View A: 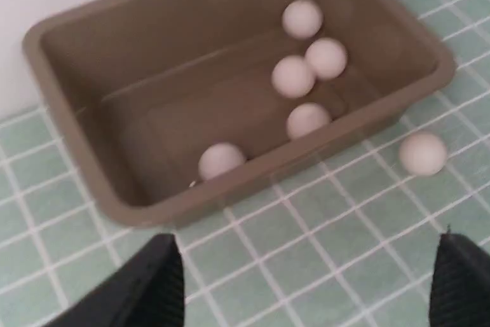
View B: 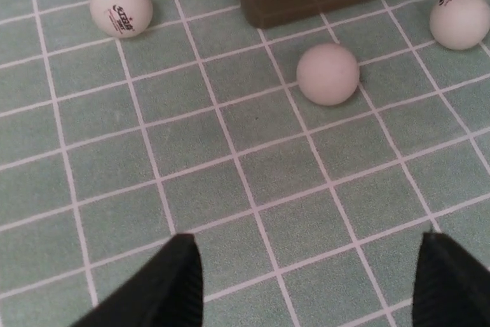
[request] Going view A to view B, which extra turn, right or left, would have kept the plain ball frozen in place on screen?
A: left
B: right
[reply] A
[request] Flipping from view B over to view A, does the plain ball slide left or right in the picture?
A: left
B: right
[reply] B
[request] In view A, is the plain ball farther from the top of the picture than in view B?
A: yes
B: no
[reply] A
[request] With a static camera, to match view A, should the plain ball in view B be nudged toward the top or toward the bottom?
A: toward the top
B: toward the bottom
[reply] B
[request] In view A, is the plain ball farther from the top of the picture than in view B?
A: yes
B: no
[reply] A
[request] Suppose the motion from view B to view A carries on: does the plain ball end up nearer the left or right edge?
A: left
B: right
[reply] B
